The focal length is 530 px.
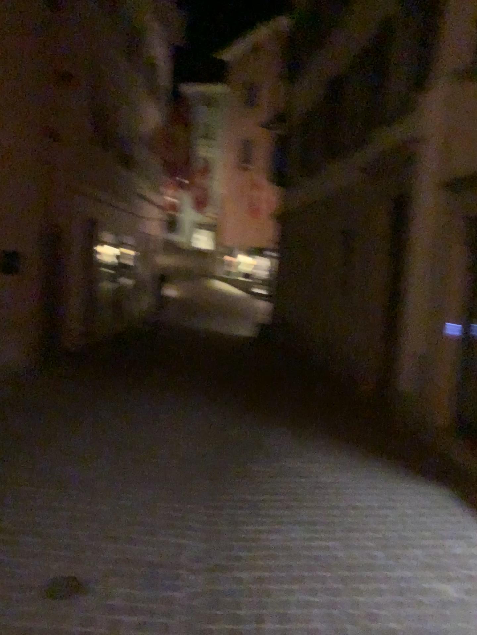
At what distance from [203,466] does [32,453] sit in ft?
4.59

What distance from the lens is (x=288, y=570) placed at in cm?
286

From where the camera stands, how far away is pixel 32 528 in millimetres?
3162

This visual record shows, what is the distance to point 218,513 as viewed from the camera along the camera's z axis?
351 cm

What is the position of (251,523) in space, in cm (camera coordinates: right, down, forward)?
(9, 135, 338)

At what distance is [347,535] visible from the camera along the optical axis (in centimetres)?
322

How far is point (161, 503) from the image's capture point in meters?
3.62

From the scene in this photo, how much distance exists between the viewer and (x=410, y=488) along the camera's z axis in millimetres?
3941

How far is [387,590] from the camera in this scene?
2686 mm

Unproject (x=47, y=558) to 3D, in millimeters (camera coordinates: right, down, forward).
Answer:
(-1021, 1330, 2857)

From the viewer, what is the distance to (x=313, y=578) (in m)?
2.79

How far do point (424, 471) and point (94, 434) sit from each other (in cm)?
290

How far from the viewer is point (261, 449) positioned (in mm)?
4793

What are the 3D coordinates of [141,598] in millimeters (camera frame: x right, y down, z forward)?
(-463, 1389, 2572)
